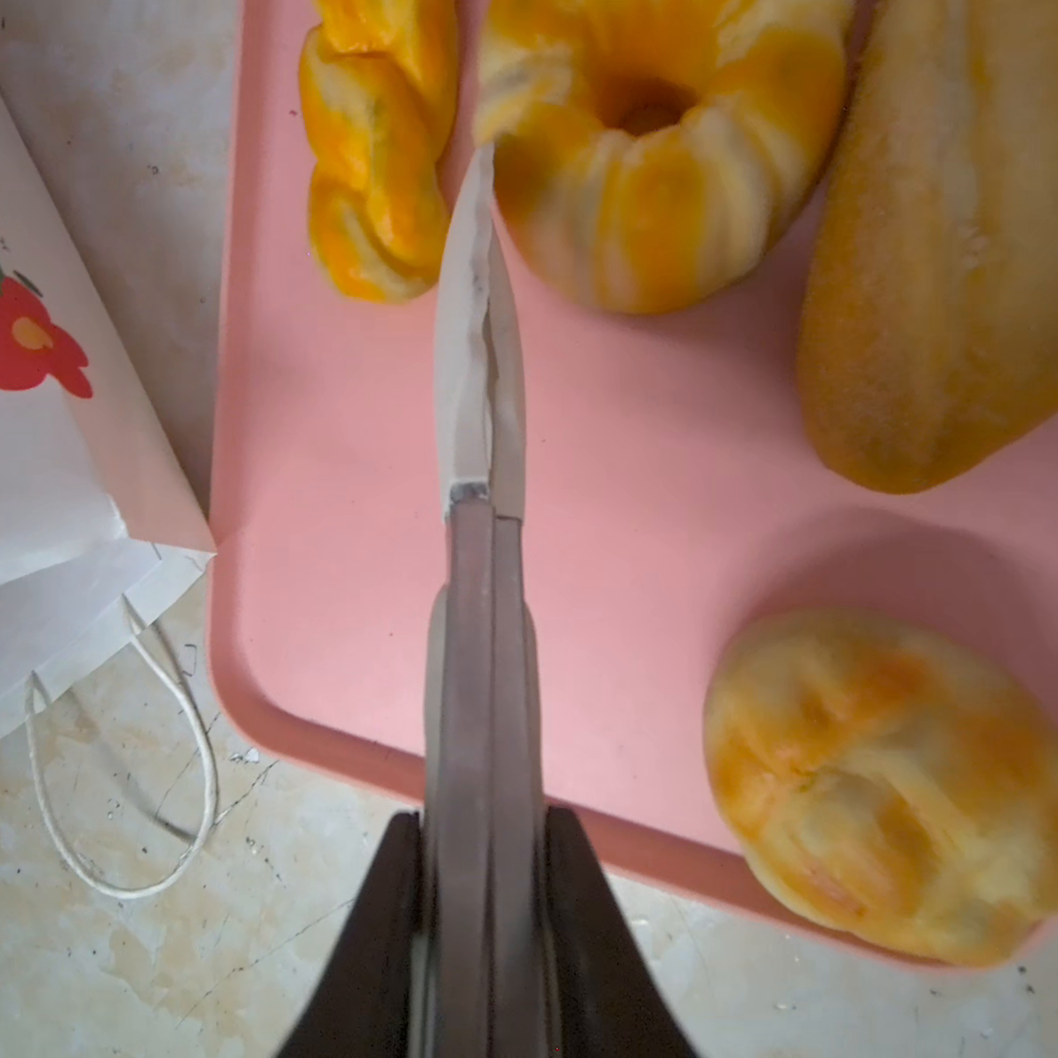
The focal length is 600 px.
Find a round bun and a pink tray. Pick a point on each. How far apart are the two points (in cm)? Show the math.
Round bun: pixel (895, 774), depth ≈ 12.9 cm
Pink tray: pixel (693, 526), depth ≈ 17.9 cm
Offset in the image plane ≈ 5.5 cm
Depth offset = 17.9 - 12.9 = 5.0 cm
Total distance = √(offset in the image plane² + depth offset²) = √(5.5² + 5.0²) = 7.4 cm
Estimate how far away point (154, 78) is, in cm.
22.9
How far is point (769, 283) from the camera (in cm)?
16.7
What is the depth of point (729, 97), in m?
0.131
